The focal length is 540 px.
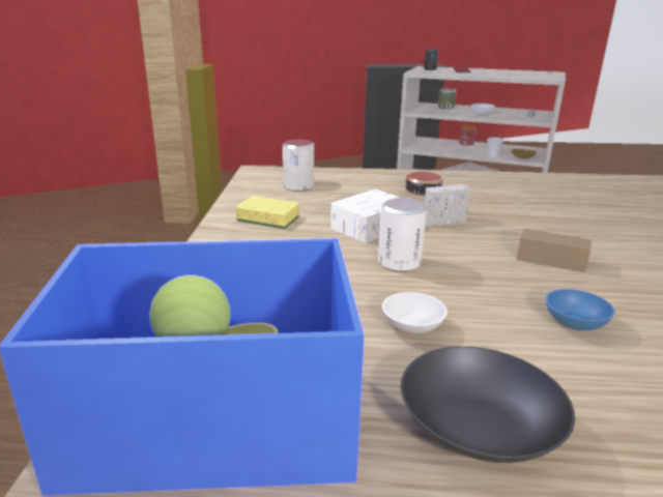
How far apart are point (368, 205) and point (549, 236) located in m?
0.327

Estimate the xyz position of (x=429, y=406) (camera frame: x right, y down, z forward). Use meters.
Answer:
(0.109, 0.177, 0.618)

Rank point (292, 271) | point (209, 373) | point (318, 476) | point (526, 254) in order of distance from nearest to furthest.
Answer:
point (209, 373)
point (318, 476)
point (292, 271)
point (526, 254)

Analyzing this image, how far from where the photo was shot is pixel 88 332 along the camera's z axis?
2.028ft

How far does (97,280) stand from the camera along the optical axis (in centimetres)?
62.2

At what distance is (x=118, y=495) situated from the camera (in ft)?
1.653

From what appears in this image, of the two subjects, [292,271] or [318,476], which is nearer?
[318,476]

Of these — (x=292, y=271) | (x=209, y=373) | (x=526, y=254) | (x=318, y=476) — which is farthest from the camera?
(x=526, y=254)

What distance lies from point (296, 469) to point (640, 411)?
39.9 centimetres

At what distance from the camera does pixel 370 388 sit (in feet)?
2.150

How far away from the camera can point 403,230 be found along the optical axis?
0.896 meters

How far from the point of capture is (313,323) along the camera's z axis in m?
0.676

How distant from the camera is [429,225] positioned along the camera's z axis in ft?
3.653

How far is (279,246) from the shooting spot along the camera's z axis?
62.7 centimetres

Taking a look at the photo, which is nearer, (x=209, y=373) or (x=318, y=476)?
(x=209, y=373)

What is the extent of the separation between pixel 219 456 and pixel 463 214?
77.7 centimetres

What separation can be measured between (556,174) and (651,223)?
335 mm

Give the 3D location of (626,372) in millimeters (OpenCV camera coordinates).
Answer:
(365, 154, 700)

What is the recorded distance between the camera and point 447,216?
1118mm

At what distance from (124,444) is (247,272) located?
0.232 m

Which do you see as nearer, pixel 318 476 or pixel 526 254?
pixel 318 476

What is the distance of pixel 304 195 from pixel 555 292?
2.075ft

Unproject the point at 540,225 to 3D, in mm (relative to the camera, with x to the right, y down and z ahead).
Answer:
(422, -47, 1132)
